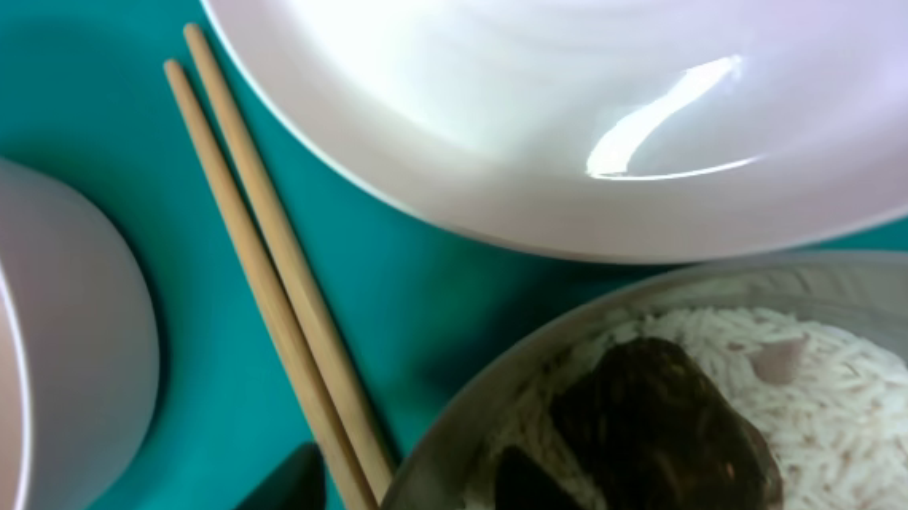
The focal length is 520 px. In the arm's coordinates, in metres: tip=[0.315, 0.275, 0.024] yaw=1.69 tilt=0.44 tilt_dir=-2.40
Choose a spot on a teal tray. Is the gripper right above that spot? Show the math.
Teal tray: at (35, 78)
Spot straight below the gripper: (440, 421)
Offset right in the image ≈ -0.125 m
Offset up in the image ≈ 0.091 m
Image right, in the arm's axes = (cos(yaw), sin(yaw)) = (cos(1.69), sin(1.69)) = (-0.119, 0.993)
Image up, in the arm's axes = (-sin(yaw), cos(yaw)) = (-0.993, -0.119)
Move = offset right · image right + offset up · image up = -0.125 · (-0.119, 0.993) + 0.091 · (-0.993, -0.119) = (-0.075, -0.135) m
Goal = tip + move = (0.315, 0.275) + (-0.075, -0.135) = (0.240, 0.140) m
Length of the move = √((-0.075)² + (-0.135)²) = 0.154 m
Lined up (within 0.02 m)? 0.154 ≥ 0.02, so no
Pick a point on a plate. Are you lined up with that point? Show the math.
Plate: at (591, 128)
Spot straight below the gripper: (440, 421)
Offset right in the image ≈ 0.032 m
Offset up in the image ≈ 0.067 m
Image right, in the arm's axes = (cos(yaw), sin(yaw)) = (cos(1.69), sin(1.69)) = (-0.119, 0.993)
Image up, in the arm's axes = (-sin(yaw), cos(yaw)) = (-0.993, -0.119)
Move = offset right · image right + offset up · image up = 0.032 · (-0.119, 0.993) + 0.067 · (-0.993, -0.119) = (-0.070, 0.024) m
Goal = tip + move = (0.315, 0.275) + (-0.070, 0.024) = (0.245, 0.299) m
Length of the move = √((-0.070)² + 0.024²) = 0.074 m
Lined up (within 0.02 m)? 0.074 ≥ 0.02, so no
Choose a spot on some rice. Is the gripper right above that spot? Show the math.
Rice: at (835, 413)
Spot straight below the gripper: (440, 421)
Offset right in the image ≈ 0.075 m
Offset up in the image ≈ 0.012 m
Image right, in the arm's axes = (cos(yaw), sin(yaw)) = (cos(1.69), sin(1.69)) = (-0.119, 0.993)
Image up, in the arm's axes = (-sin(yaw), cos(yaw)) = (-0.993, -0.119)
Move = offset right · image right + offset up · image up = 0.075 · (-0.119, 0.993) + 0.012 · (-0.993, -0.119) = (-0.021, 0.073) m
Goal = tip + move = (0.315, 0.275) + (-0.021, 0.073) = (0.294, 0.348) m
Length of the move = √((-0.021)² + 0.073²) = 0.076 m
Lined up (within 0.02 m)? 0.076 ≥ 0.02, so no
